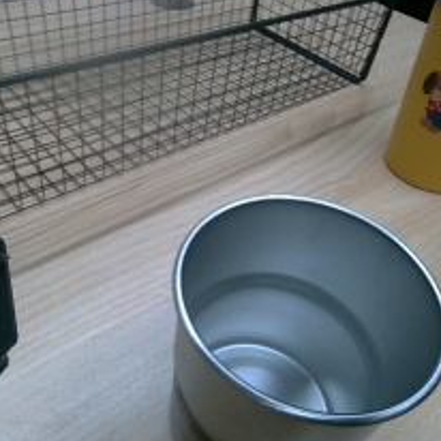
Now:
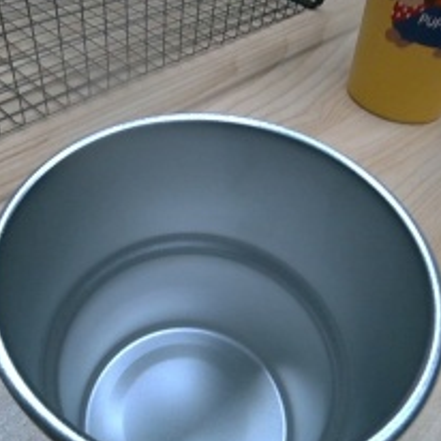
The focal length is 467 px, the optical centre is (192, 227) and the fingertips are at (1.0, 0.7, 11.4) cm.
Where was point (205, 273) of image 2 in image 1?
[280, 304]
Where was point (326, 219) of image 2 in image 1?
[374, 270]
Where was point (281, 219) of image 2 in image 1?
[341, 267]
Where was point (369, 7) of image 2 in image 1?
[407, 97]
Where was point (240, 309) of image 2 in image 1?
[301, 335]
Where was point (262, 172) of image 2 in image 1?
[330, 234]
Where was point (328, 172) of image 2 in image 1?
[378, 239]
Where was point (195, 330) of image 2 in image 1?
[265, 348]
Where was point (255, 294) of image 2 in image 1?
[314, 323]
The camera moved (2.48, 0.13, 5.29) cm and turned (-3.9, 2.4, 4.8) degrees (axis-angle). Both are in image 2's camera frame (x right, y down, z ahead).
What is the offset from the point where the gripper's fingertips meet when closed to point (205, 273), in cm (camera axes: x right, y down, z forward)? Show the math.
In image 1: (280, 304)
Lens distortion: small
Corrected for the turn = (280, 304) rotated by (3.9, -2.4, -4.8) degrees = (264, 265)
Parallax in x = 264 - 205 = 59 px
Pixels from centre = 264 - 192 = 72 px
Depth = (focal length * move right - pixels from centre * move ahead) / parallax = (467 * 2.48 - 72 * 5.29) / 59 = (1158.16 - 380.88) / 59 = 777.28 / 59 = 13.2 cm
Right of the camera = (x - centre x) * depth / focal length = (205 - 192) * 13.2 / 467 = 0.4 cm
Down from the camera = (y - centre y) * depth / focal length = (273 - 227) * 13.2 / 467 = 1.3 cm
Offset = (right, down, depth) - fingertips = (0.4, 1.3, 13.2) - (1.0, 0.7, 11.4) = (-0.6, 0.6, 1.8) cm
Between the fingers? no
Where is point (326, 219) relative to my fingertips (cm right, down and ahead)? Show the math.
In image 1: (374, 270)
Lens distortion: small
Corrected for the turn = (374, 270) rotated by (3.9, -2.4, -4.8) degrees = (353, 223)
Parallax in x = 353 - 326 = 27 px
Pixels from centre = 353 - 192 = 161 px
Depth = (focal length * move right - pixels from centre * move ahead) / parallax = (467 * 2.48 - 161 * 5.29) / 27 = (1158.16 - 851.69) / 27 = 306.47 / 27 = 11.4 cm
Right of the camera = (x - centre x) * depth / focal length = (326 - 192) * 11.4 / 467 = 3.3 cm
Down from the camera = (y - centre y) * depth / focal length = (219 - 227) * 11.4 / 467 = -0.2 cm
Offset = (right, down, depth) - fingertips = (3.3, -0.2, 11.4) - (1.0, 0.7, 11.4) = (2.3, -0.9, 0.0) cm
Between the fingers? maybe
